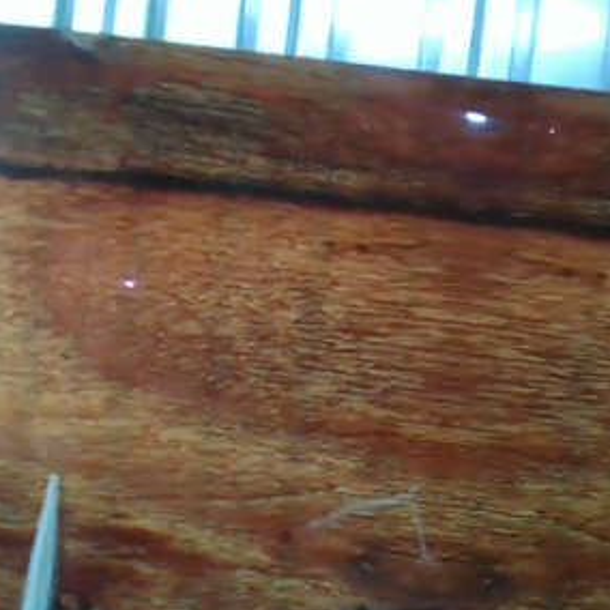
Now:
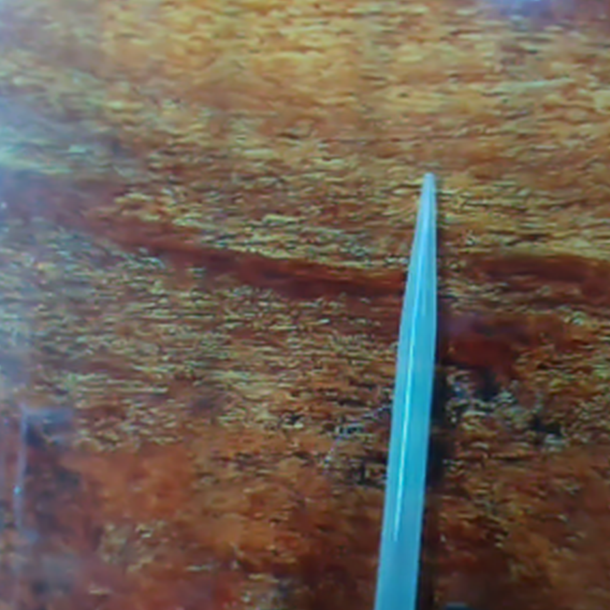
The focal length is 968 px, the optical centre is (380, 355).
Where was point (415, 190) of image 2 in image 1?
[46, 482]
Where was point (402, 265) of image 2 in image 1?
[35, 527]
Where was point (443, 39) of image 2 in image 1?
[69, 392]
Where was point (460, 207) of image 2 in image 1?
[75, 494]
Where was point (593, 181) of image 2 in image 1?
[157, 484]
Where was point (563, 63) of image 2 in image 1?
[142, 412]
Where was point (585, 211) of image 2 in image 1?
[151, 502]
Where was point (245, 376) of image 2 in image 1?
out of view
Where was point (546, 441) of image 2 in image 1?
out of view
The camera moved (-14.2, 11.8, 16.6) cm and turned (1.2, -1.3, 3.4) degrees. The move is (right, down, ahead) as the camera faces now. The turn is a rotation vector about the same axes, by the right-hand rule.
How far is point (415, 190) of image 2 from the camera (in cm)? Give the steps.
Same point in image 1: (46, 482)
Lens distortion: small
Without the rotation = (46, 482) rotated by (-1.2, 1.3, -3.4) degrees = (78, 521)
Disparity in x = 78 - 415 = -337 px
Pixels from centre = 78 - 380 = -302 px
Depth = (focal length · move right - pixels from centre · move ahead) / disparity = (968 · (-14.2) - (-302) · 16.6) / (-337) = (-13745.6 - (-5013.2)) / (-337) = -8732.4 / (-337) = 25.9 cm
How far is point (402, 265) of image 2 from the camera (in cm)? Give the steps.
Same point in image 1: (35, 527)
Lens distortion: small
Without the rotation = (35, 527) rotated by (-1.2, 1.3, -3.4) degrees = (70, 566)
Disparity in x = 70 - 402 = -332 px
Pixels from centre = 70 - 380 = -310 px
Depth = (focal length · move right - pixels from centre · move ahead) / disparity = (968 · (-14.2) - (-310) · 16.6) / (-332) = (-13745.6 - (-5146)) / (-332) = -8599.6 / (-332) = 25.9 cm
